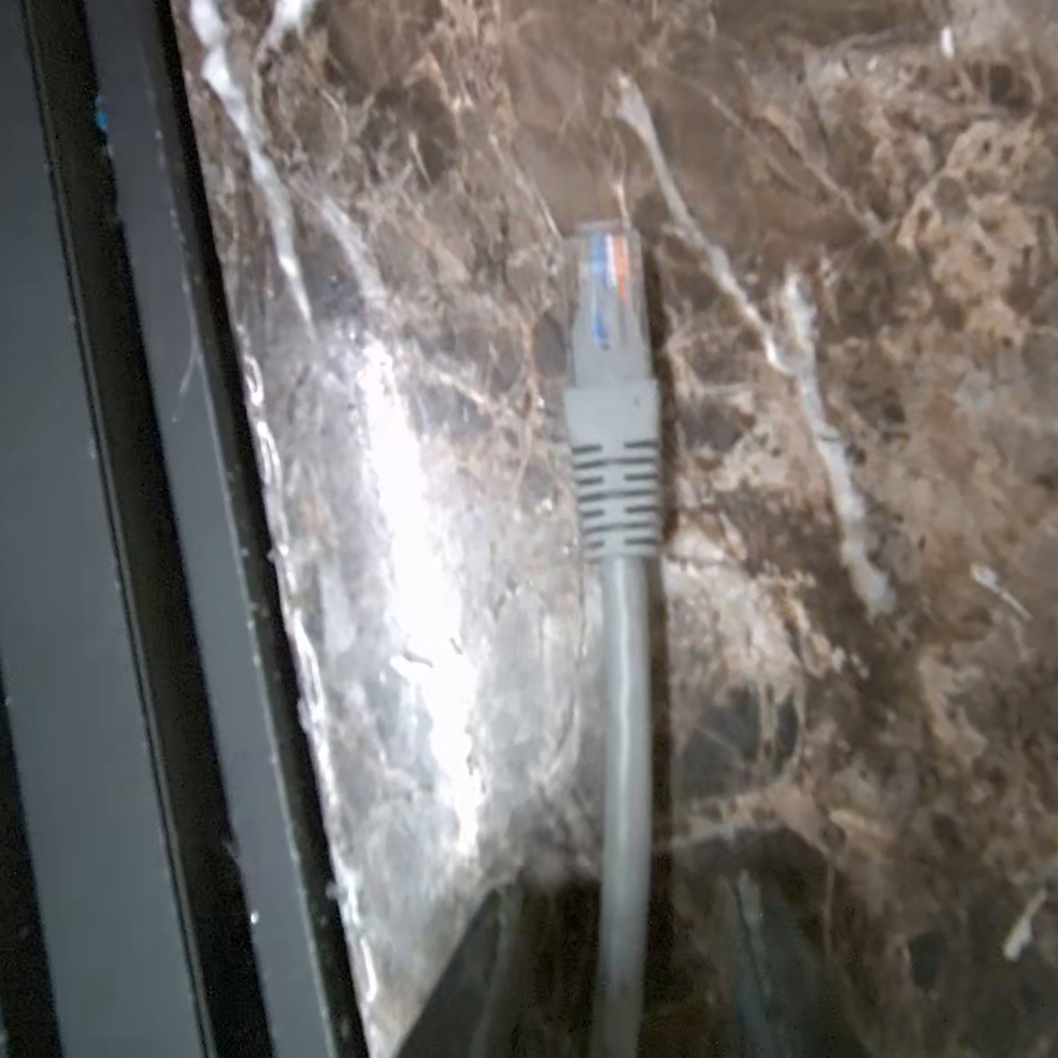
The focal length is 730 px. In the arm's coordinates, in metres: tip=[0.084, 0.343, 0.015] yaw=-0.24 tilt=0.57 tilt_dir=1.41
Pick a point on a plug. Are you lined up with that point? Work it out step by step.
Plug: at (608, 314)
Where the gripper would land: (625, 910)
Gap right in the picture ≈ -0.002 m
Gap up in the picture ≈ 0.074 m
Picture right, in the arm's axes = (cos(yaw), sin(yaw)) = (cos(-0.24), sin(-0.24)) = (0.971, -0.238)
Picture up, in the arm's axes = (-sin(yaw), cos(yaw)) = (0.238, 0.971)
Move = gap right × picture right + gap up × picture up = -0.002 × (0.971, -0.238) + 0.074 × (0.238, 0.971) = (0.016, 0.072) m
New position = tip + move = (0.084, 0.343) + (0.016, 0.072) = (0.100, 0.415) m
Distance to move = √(0.016² + 0.072²) = 0.074 m
Lined up (within 0.02 m)? 0.074 ≥ 0.02, so no
